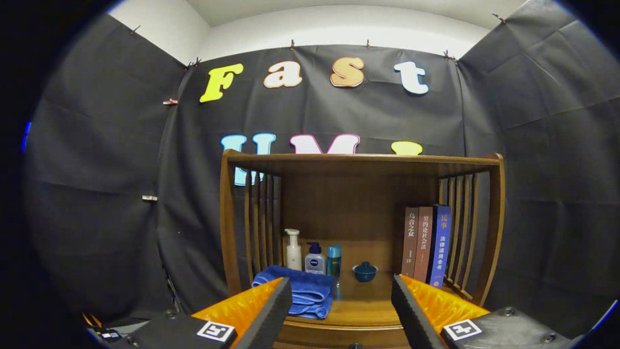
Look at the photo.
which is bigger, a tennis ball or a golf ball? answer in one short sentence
a tennis ball is bigger than a golf ball.
How far would I have to move to get from the spot at 344,340 to the spot at 364,314 in a straight line? Tell me briefly.
Straight line: 8.5 cm.
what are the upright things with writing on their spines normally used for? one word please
reading
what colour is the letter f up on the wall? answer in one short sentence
the letter f is yellow.
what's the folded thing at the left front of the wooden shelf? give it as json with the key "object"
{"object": "towel"}
